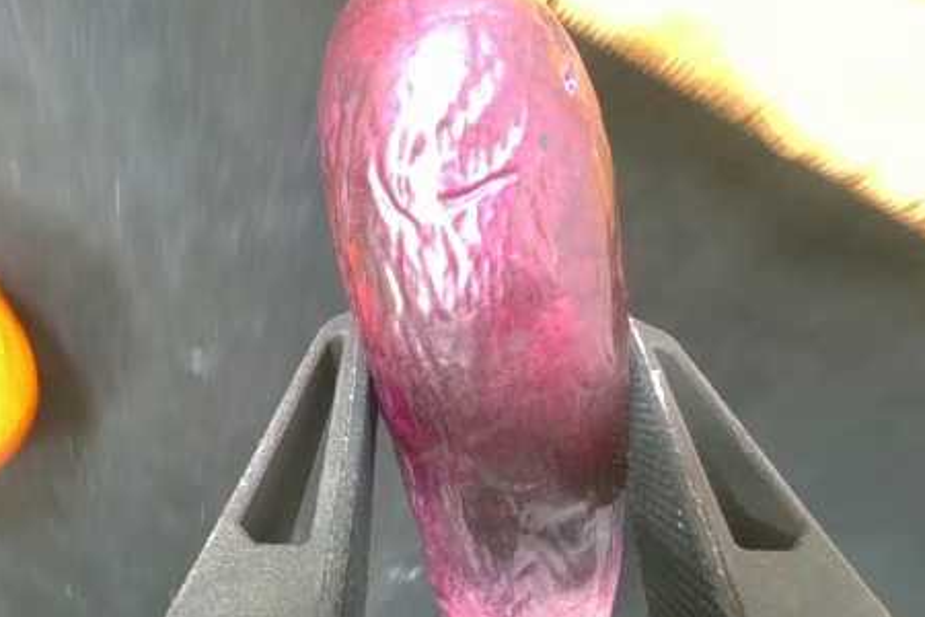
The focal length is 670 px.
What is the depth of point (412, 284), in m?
0.090
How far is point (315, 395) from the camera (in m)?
0.104
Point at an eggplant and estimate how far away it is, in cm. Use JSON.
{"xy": [479, 299], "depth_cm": 8.9}
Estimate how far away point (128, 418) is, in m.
0.208
